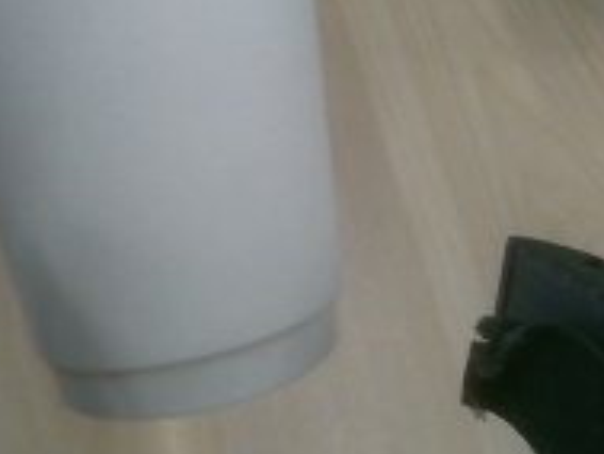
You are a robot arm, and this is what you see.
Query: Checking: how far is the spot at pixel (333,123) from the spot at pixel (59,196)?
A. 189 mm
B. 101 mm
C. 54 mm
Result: A.
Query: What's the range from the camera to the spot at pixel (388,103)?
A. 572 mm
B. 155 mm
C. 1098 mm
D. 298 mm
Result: D.
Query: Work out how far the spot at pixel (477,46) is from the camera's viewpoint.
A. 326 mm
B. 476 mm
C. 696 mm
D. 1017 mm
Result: A.
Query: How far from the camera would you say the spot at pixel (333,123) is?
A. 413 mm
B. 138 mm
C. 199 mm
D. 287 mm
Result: D.
